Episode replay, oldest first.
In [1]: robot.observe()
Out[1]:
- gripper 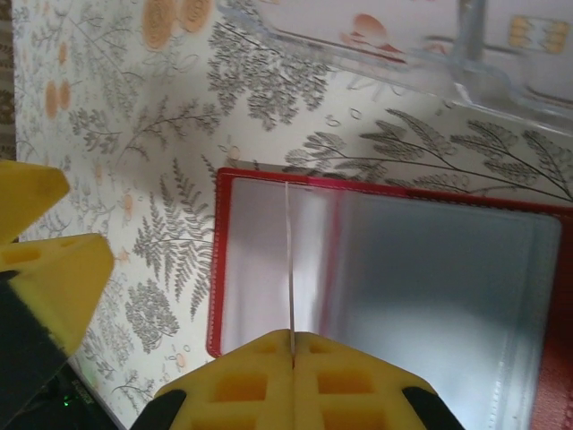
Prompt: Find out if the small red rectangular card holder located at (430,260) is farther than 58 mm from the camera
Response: Yes

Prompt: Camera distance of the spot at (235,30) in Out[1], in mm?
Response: 176

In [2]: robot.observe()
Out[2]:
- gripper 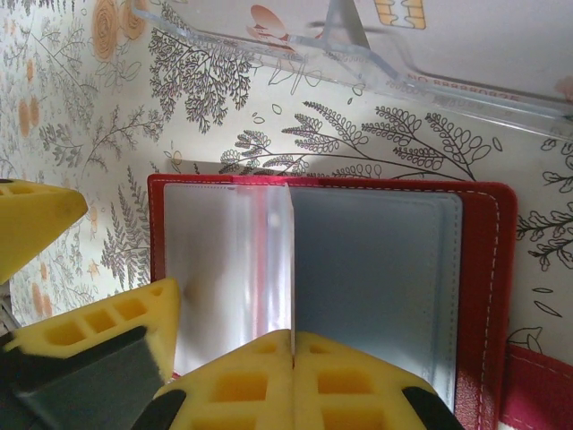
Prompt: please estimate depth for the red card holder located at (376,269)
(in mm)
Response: 103

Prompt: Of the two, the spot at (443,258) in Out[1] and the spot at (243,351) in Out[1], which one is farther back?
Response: spot at (443,258) in Out[1]

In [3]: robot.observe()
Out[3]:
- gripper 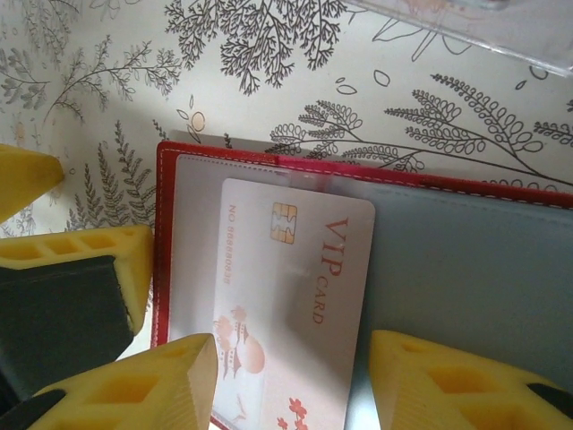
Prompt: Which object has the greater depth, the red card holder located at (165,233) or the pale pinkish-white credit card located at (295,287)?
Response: red card holder

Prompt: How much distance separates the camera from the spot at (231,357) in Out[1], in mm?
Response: 76

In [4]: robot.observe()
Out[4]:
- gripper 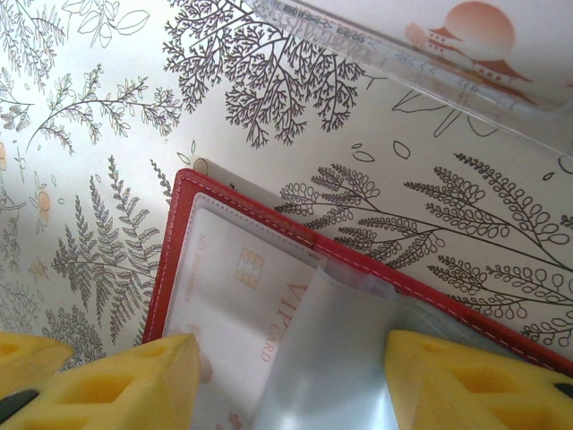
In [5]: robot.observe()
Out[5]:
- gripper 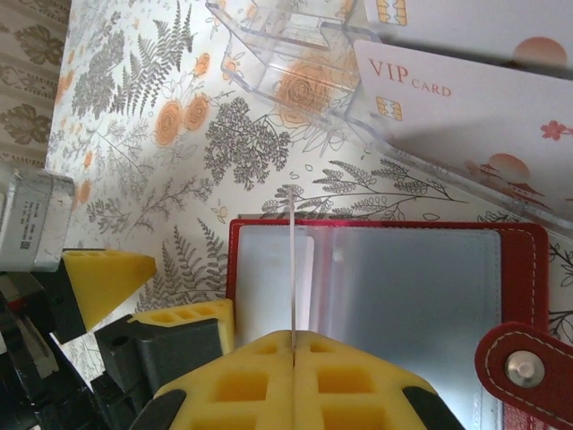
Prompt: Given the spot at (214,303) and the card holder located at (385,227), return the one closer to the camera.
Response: card holder located at (385,227)

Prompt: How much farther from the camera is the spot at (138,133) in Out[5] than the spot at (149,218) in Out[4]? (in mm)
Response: 184

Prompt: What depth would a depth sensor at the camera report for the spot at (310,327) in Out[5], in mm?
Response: 162

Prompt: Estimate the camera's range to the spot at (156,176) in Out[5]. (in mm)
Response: 294

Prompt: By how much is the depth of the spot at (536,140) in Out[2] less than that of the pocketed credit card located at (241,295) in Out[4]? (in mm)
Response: 37

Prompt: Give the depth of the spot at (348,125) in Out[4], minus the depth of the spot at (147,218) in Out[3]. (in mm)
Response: -61

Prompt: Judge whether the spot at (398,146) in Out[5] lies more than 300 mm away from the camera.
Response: No

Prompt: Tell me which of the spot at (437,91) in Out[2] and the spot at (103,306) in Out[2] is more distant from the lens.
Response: spot at (103,306) in Out[2]

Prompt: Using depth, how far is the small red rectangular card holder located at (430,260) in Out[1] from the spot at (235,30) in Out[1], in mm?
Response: 144

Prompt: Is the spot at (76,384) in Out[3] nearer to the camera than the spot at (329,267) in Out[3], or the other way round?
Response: spot at (76,384) in Out[3]

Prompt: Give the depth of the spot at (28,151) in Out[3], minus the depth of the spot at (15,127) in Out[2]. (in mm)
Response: -207

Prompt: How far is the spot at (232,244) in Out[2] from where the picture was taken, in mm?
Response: 149

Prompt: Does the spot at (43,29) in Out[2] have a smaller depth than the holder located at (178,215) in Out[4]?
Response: No

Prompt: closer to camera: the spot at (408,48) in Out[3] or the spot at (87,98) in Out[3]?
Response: spot at (408,48) in Out[3]

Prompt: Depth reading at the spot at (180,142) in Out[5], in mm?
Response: 278

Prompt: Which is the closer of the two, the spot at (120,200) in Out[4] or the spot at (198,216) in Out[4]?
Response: spot at (198,216) in Out[4]

